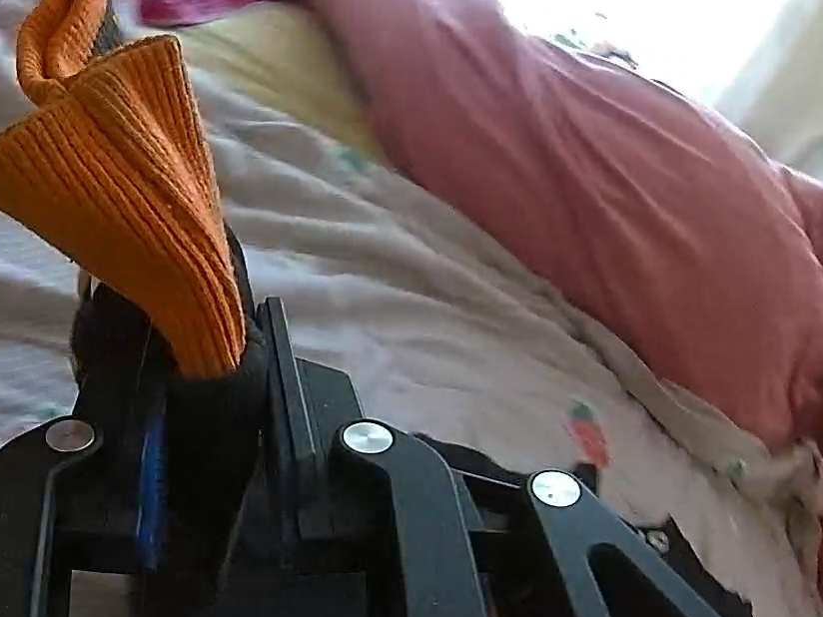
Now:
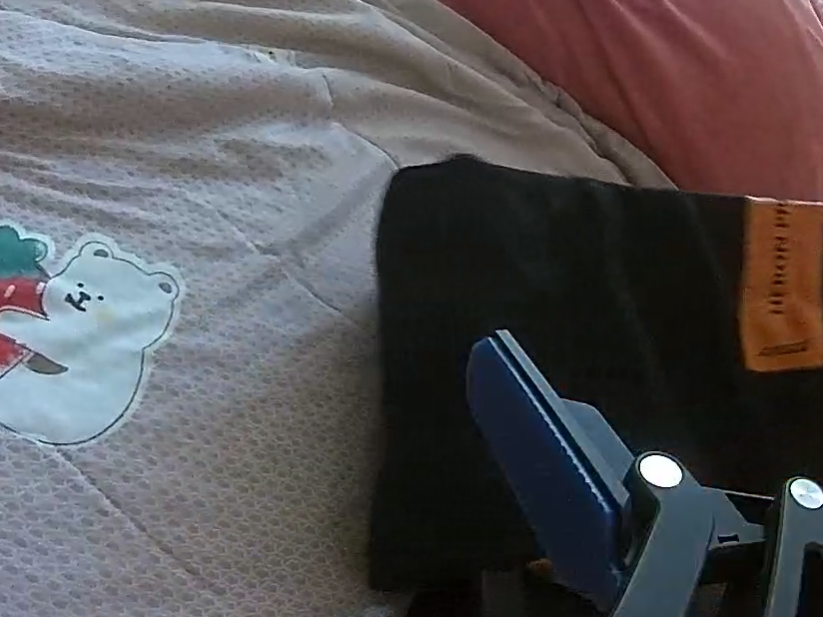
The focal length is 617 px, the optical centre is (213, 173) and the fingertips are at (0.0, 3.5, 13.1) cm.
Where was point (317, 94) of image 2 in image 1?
[334, 300]
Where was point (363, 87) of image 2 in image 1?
[373, 292]
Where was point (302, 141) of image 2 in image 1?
[320, 343]
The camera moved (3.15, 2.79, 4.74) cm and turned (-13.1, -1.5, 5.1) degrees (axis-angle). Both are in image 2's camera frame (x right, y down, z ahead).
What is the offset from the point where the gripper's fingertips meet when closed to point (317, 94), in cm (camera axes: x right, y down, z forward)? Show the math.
In image 1: (334, 300)
Lens distortion: too large to triangulate
Depth ≈ 33.4 cm
Right of the camera = (x − centre x) × depth ÷ focal length = (317 − 213) × 33.4 ÷ 617 = 5.6 cm
Down from the camera = (y − centre y) × depth ÷ focal length = (94 − 173) × 33.4 ÷ 617 = -4.3 cm
Offset = (right, down, depth) − fingertips = (5.6, -4.3, 33.4) − (0.0, 3.5, 13.1) = (5.6, -7.8, 20.3) cm
Between the fingers? no
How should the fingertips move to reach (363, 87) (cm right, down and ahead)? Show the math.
In image 1: (373, 292)
Lens distortion: too large to triangulate
Depth ≈ 35.8 cm
Right of the camera ≈ 8.9 cm
Down from the camera ≈ -5.2 cm
Offset = (right, down, depth) − fingertips = (8.9, -5.2, 35.8) − (0.0, 3.5, 13.1) = (8.9, -8.7, 22.7) cm
Between the fingers? no
